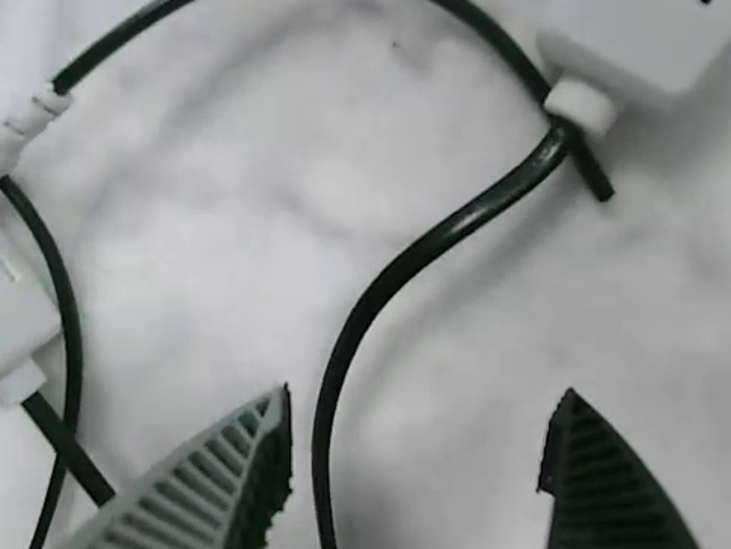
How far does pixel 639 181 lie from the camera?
0.399 ft

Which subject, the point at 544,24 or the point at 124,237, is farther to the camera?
the point at 124,237

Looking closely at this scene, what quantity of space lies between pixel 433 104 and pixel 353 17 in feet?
0.068

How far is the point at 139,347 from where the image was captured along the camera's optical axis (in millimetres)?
142

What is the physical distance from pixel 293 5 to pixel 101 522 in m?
0.090

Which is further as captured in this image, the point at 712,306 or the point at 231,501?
the point at 712,306

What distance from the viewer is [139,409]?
0.477ft

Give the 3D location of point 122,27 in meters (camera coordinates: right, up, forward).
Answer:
(-0.044, 0.045, 0.122)

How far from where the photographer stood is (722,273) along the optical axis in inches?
4.87

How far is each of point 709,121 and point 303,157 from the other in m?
0.069

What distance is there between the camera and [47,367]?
0.145m

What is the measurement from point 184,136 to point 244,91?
15 millimetres

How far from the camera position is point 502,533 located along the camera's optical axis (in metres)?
0.141

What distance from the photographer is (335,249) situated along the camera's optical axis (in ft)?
0.429

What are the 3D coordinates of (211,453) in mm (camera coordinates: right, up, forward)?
(-25, -29, 108)

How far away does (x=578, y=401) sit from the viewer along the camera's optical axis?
0.396 ft

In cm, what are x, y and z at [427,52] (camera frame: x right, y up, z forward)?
(1.1, 3.9, 12.0)

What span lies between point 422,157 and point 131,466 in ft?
0.304

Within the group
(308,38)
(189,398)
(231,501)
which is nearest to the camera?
(231,501)

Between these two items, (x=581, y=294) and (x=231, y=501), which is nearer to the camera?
(x=231, y=501)

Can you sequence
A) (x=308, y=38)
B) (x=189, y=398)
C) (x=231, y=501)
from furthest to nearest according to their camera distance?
(x=189, y=398)
(x=308, y=38)
(x=231, y=501)

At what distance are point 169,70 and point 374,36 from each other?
3.9cm

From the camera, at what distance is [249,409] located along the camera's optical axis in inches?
4.73
